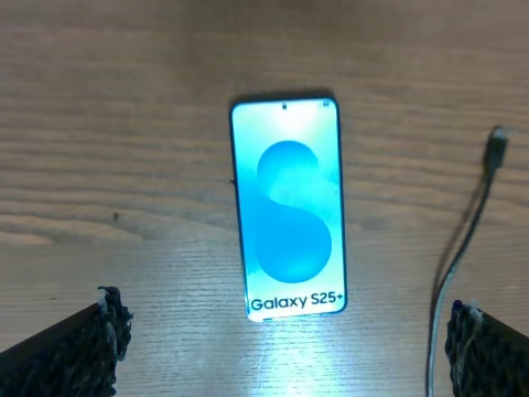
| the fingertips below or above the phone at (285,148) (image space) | Below. |
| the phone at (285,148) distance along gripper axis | 0.165 meters. |
